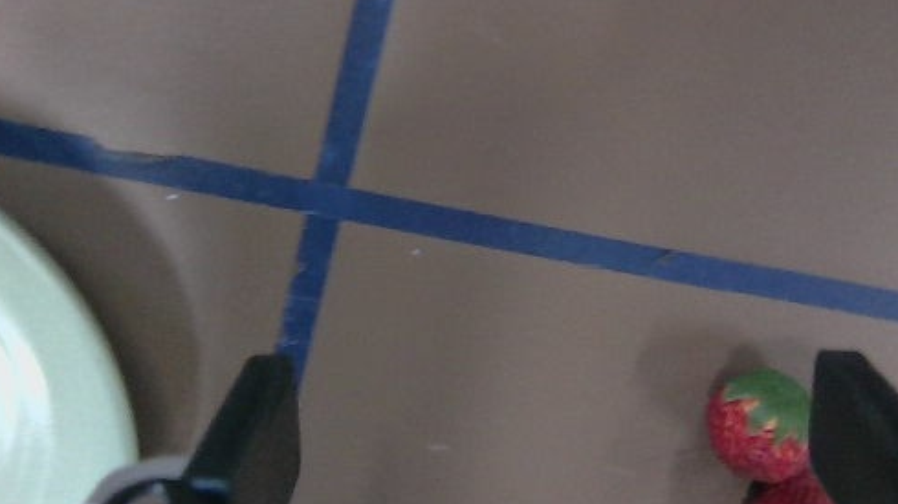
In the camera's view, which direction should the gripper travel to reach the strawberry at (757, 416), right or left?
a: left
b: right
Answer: b
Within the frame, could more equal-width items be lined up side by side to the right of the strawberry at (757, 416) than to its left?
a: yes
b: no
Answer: b
